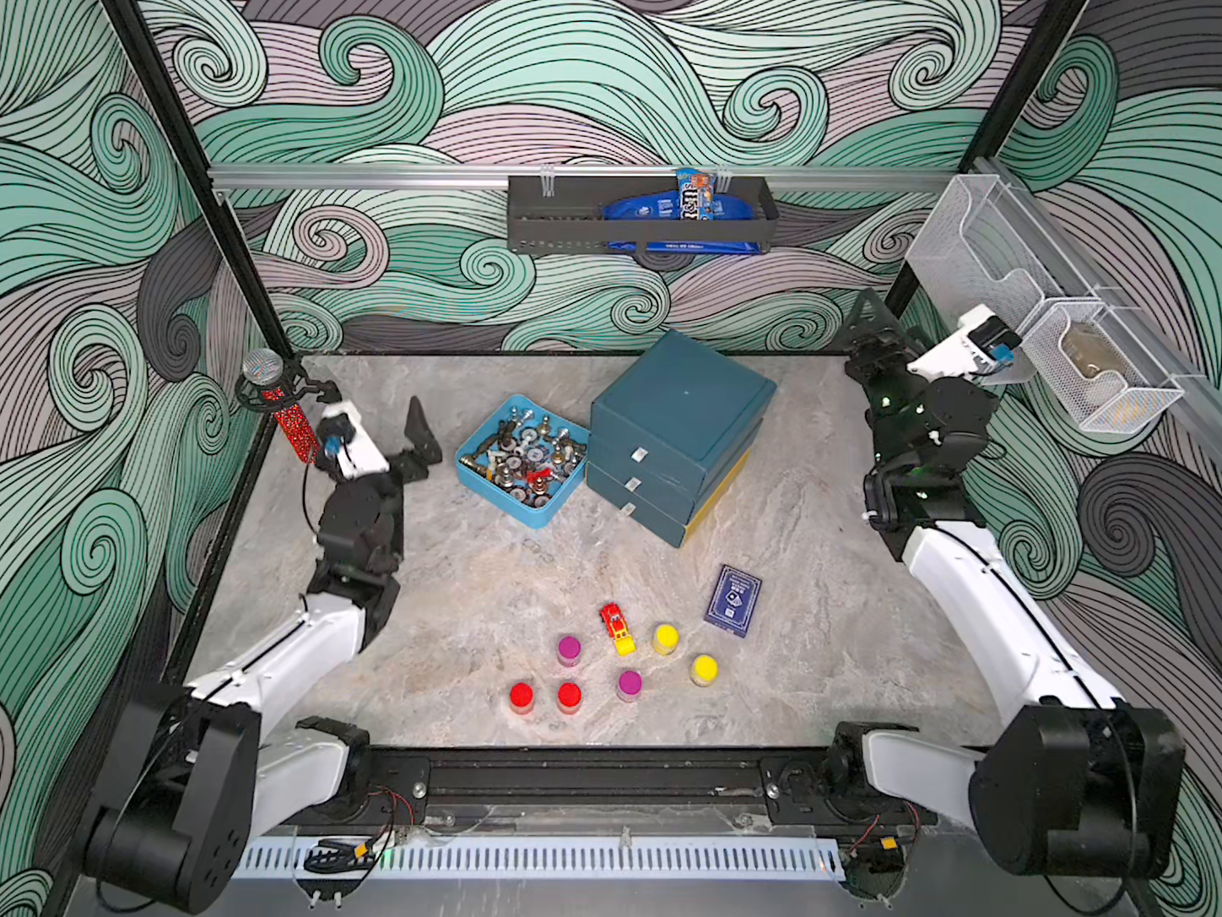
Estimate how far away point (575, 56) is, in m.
0.849
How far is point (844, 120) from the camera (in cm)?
92.0
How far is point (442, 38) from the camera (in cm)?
83.7
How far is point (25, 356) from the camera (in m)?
0.658
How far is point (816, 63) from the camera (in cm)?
86.2
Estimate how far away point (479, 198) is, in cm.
102.5
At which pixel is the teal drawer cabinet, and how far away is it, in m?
(672, 437), 0.821 m
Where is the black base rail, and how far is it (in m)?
(385, 787), 0.736 m
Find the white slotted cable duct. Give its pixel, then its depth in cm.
(814, 861), 70.6 cm
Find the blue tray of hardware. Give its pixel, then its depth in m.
(527, 459), 1.064 m
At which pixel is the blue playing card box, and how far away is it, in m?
(733, 597), 0.891 m
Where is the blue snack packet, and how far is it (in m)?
(651, 203), 0.943 m
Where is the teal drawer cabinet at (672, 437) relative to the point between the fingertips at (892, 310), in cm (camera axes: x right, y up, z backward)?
-23.8, -15.5, -10.1
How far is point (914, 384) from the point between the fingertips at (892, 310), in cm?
12.1
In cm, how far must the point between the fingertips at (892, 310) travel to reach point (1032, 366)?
18.3
